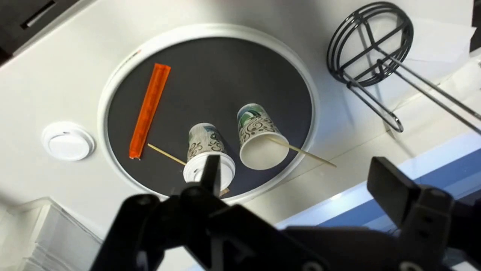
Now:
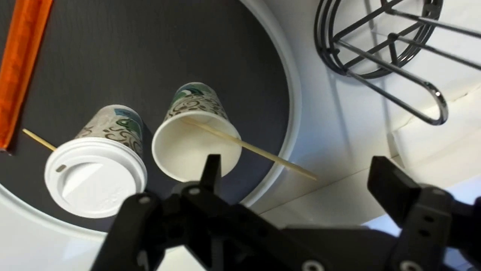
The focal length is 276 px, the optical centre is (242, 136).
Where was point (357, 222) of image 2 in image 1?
[362, 180]
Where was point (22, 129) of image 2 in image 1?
[147, 144]
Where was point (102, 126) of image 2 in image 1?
[205, 142]
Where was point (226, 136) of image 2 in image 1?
[280, 142]
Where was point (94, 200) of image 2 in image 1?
hidden
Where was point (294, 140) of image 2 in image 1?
[316, 130]
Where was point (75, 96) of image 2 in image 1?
[178, 121]
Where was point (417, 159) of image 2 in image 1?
[404, 133]
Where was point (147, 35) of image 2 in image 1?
[222, 81]
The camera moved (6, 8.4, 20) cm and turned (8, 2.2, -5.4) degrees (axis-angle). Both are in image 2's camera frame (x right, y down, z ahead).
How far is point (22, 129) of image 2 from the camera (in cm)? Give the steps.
Same point in image 1: (147, 144)
Lens distortion: small
Corrected for the turn = (147, 144) rotated by (-8, -2.2, 5.4) degrees = (132, 174)
Parallax in x = 132 - 22 = 110 px
Pixels from centre = 132 - 242 = -110 px
Depth = (focal length * move right - pixels from centre * move ahead) / parallax = (276 * 6 - (-110) * 20) / 110 = (1656 - (-2200)) / 110 = 3856 / 110 = 35.1 cm
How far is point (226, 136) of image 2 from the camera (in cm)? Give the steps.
Same point in image 1: (280, 142)
Lens distortion: small
Corrected for the turn = (280, 142) rotated by (-8, -2.2, 5.4) degrees = (267, 184)
Parallax in y = 184 - 136 = 48 px
Pixels from centre = 184 - 136 = 48 px
Depth = (focal length * move down - pixels from centre * move ahead) / parallax = (276 * 8.4 - 48 * 20) / 48 = (2318.4 - 960) / 48 = 1358.4 / 48 = 28.3 cm
